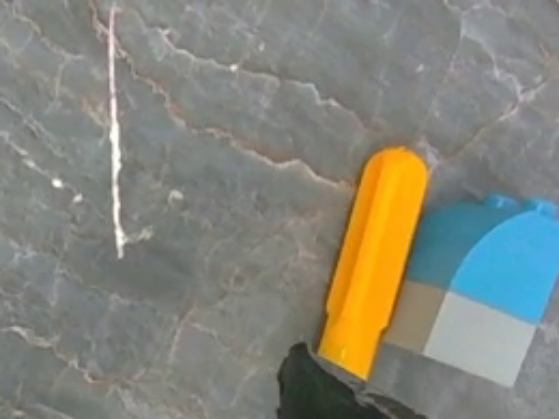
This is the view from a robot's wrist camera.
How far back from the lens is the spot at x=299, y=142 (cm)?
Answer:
Maybe 28 centimeters.
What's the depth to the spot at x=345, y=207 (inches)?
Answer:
The camera is 11 inches from the spot at x=345, y=207.
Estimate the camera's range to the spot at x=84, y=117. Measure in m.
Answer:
The camera is 0.25 meters from the spot at x=84, y=117.
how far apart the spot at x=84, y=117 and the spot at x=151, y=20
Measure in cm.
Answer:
That's roughly 3 centimeters.
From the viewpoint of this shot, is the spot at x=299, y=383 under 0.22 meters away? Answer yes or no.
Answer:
yes
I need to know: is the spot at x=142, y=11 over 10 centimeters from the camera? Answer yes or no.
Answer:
yes
